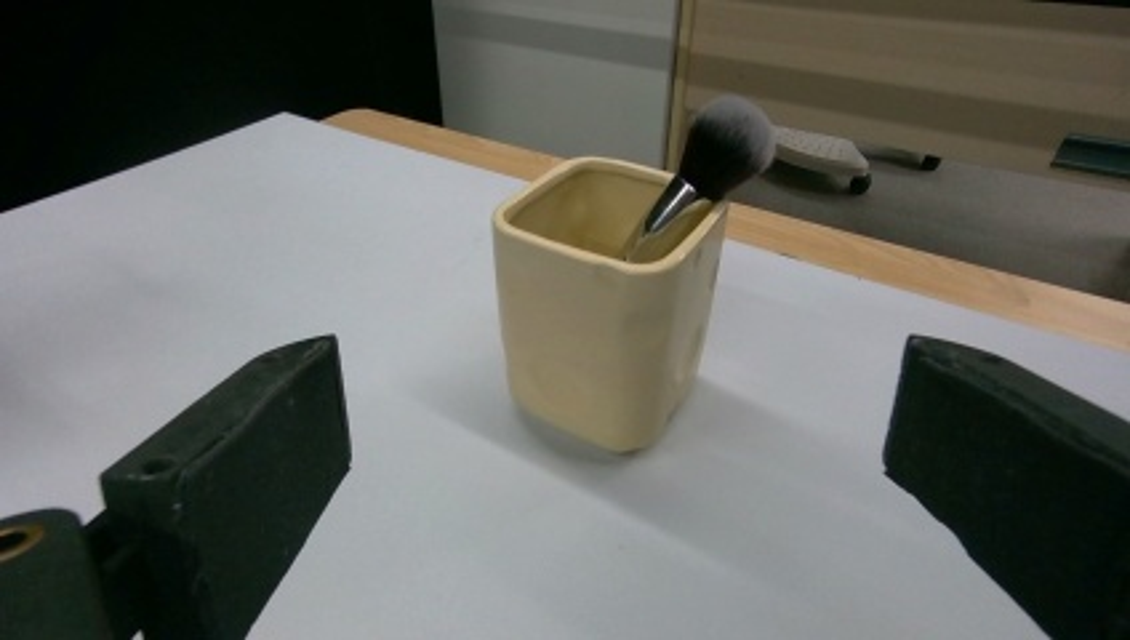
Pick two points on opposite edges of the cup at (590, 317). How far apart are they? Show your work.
Real span ≈ 12.8 cm
Edge pixels: (568, 430), (621, 164)
Apparent span = √((621 − 568)² + (430 − 164)²) = 271 px
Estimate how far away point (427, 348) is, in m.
0.339
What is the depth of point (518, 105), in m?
1.745
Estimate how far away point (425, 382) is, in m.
0.316
